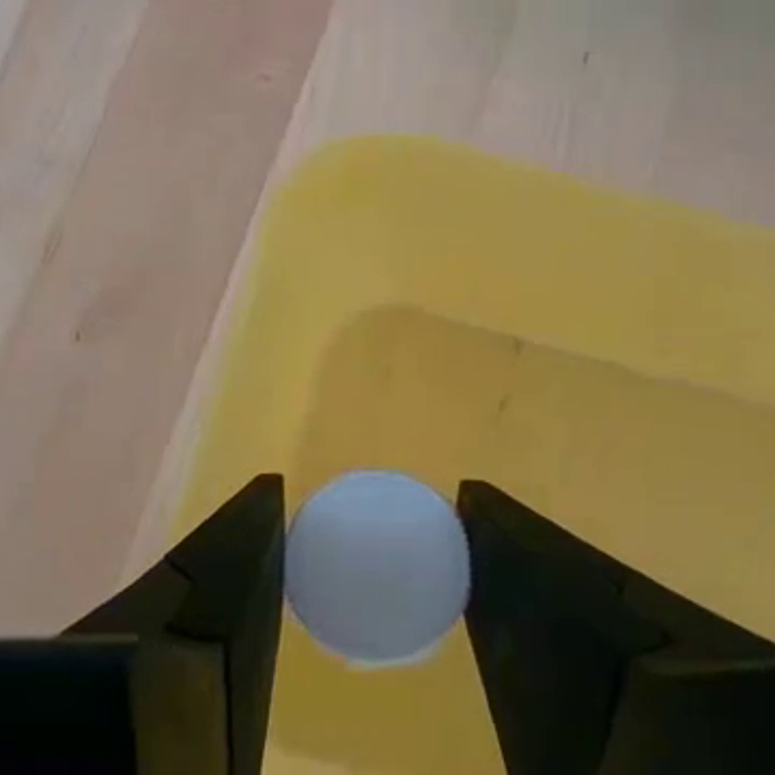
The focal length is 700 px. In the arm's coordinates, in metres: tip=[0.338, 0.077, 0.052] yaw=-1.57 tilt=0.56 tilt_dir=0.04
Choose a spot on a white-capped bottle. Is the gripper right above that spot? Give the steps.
White-capped bottle: at (373, 565)
Going straight down, the gripper lands at: (380, 517)
Error right in the image ≈ -0.002 m
Error up in the image ≈ -0.007 m
Image right, in the arm's axes = (cos(yaw), sin(yaw)) = (cos(-1.57), sin(-1.57)) = (0.001, -1.000)
Image up, in the arm's axes = (-sin(yaw), cos(yaw)) = (1.000, 0.001)
Move = error right × image right + error up × image up = -0.002 × (0.001, -1.000) + (-0.007) × (1.000, 0.001) = (-0.007, 0.002) m
Goal = tip + move = (0.338, 0.077) + (-0.007, 0.002) = (0.331, 0.079) m
Distance to move = √((-0.007)² + 0.002²) = 0.007 m
Lined up (within 0.02 m)? 0.007 < 0.02, so yes
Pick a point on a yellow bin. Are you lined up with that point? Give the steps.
Yellow bin: at (633, 259)
Going straight down, the gripper lands at: (380, 517)
Error right in the image ≈ 0.069 m
Error up in the image ≈ 0.067 m
Image right, in the arm's axes = (cos(yaw), sin(yaw)) = (cos(-1.57), sin(-1.57)) = (0.001, -1.000)
Image up, in the arm's axes = (-sin(yaw), cos(yaw)) = (1.000, 0.001)
Move = error right × image right + error up × image up = 0.069 × (0.001, -1.000) + 0.067 × (1.000, 0.001) = (0.067, -0.069) m
Goal = tip + move = (0.338, 0.077) + (0.067, -0.069) = (0.405, 0.008) m
Distance to move = √(0.067² + (-0.069)²) = 0.096 m
Lined up (within 0.02 m)? 0.096 ≥ 0.02, so no
